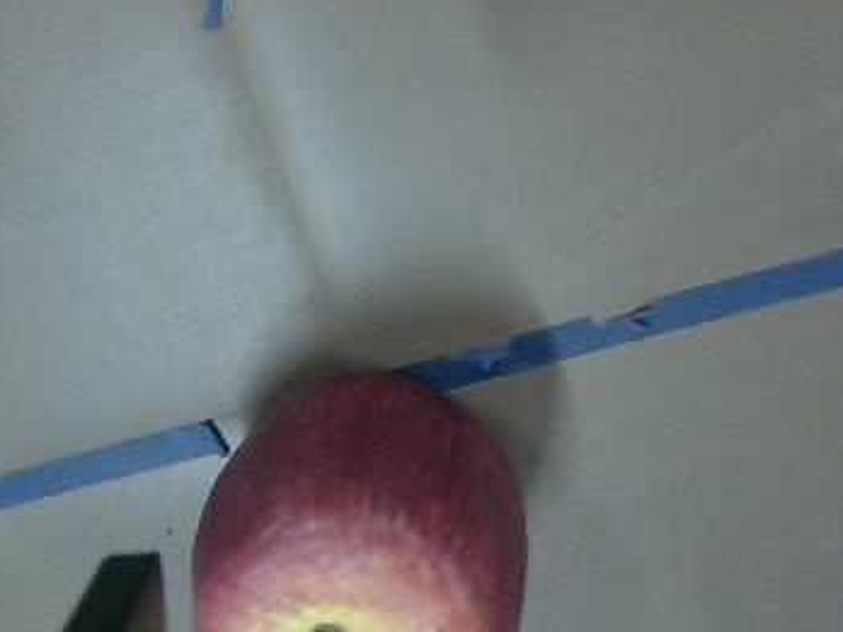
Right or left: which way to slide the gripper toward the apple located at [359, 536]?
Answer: left
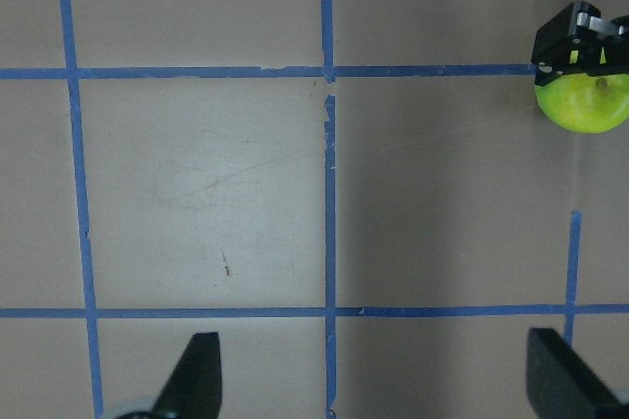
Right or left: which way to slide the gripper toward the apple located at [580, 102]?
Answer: right
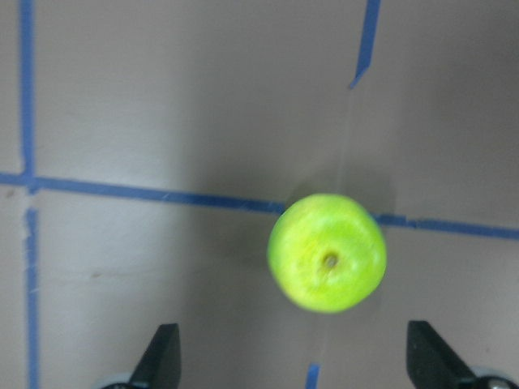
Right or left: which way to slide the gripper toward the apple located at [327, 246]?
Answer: right
